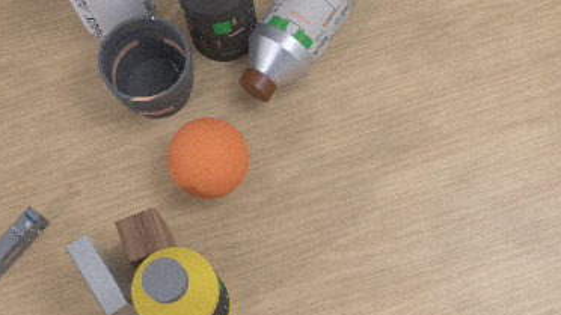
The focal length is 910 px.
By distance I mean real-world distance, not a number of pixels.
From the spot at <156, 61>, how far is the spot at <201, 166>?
14.0cm
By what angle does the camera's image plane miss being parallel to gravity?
73°
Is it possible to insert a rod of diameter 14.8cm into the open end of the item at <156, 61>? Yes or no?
no
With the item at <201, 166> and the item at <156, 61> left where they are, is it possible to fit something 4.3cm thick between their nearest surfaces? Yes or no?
no
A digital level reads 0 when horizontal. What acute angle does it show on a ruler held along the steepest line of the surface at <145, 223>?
0°
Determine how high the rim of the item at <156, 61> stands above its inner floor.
6.2cm
